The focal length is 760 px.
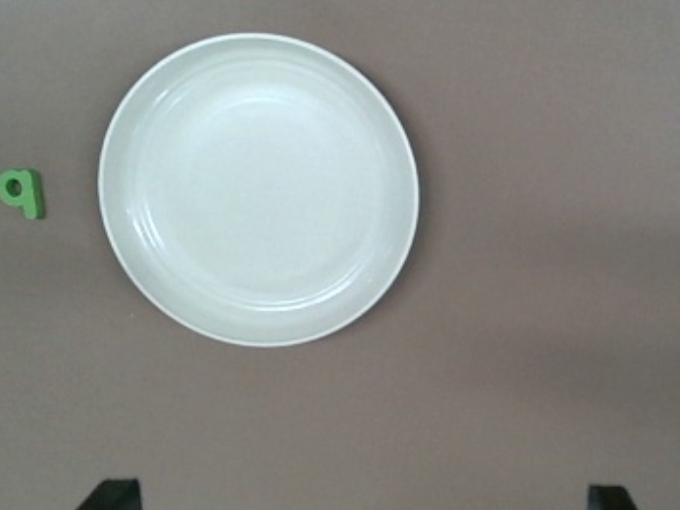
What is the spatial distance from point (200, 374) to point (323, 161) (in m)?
0.175

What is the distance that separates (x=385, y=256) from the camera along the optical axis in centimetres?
48.7

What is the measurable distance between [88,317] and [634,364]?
375 millimetres

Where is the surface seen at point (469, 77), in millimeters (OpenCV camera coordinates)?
(82, -112, 468)

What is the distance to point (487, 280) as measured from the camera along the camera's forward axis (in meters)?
0.501

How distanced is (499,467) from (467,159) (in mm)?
223

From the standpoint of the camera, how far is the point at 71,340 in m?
0.544

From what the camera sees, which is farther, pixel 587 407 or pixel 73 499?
pixel 73 499

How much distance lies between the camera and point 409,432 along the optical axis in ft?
1.761

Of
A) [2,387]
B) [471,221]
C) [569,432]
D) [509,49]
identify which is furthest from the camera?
[2,387]

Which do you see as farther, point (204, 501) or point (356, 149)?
point (204, 501)

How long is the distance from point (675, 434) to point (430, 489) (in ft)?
0.585

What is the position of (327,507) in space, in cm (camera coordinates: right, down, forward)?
(-0.8, 18.2, 55.9)

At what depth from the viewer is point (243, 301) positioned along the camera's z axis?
1.684 ft

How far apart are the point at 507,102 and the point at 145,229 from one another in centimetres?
24.7

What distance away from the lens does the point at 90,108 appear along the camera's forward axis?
19.64 inches

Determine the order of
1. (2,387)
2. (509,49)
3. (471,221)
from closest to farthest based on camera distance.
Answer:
1. (509,49)
2. (471,221)
3. (2,387)

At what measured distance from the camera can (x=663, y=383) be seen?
0.508m

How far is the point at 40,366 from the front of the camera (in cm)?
55.1

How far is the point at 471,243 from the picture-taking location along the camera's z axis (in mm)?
496

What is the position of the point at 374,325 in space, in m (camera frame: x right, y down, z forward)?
(0.024, 0.048, 0.518)

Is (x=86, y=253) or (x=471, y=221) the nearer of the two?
(x=471, y=221)

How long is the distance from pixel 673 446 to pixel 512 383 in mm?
125
